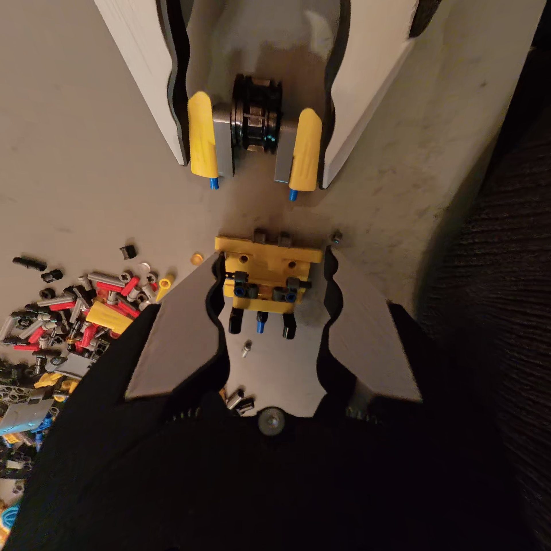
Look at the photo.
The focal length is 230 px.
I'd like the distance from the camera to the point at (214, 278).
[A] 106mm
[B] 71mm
A
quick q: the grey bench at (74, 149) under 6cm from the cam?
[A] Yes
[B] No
B
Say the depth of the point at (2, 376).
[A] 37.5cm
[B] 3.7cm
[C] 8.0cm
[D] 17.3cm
D
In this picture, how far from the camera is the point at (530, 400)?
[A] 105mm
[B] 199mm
A
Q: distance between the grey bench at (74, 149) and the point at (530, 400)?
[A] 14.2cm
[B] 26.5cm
B
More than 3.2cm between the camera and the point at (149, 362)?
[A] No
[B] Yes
B
